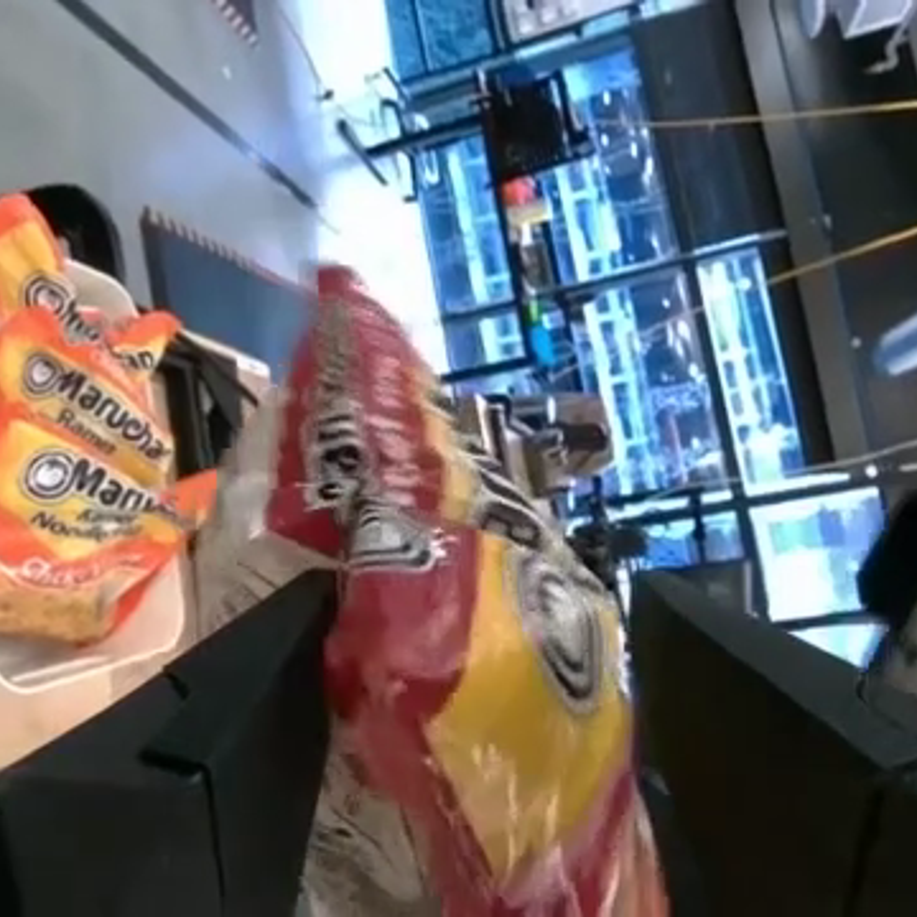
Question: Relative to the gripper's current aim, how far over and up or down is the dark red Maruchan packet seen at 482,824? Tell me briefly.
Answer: 0.2 centimeters left and 1.2 centimeters down should do it.

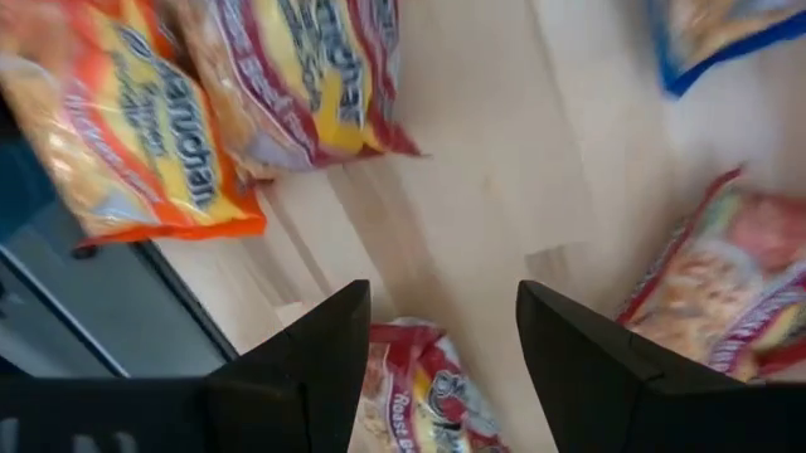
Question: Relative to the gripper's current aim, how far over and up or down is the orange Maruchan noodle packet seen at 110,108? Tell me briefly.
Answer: 15.8 centimeters left and 4.2 centimeters up should do it.

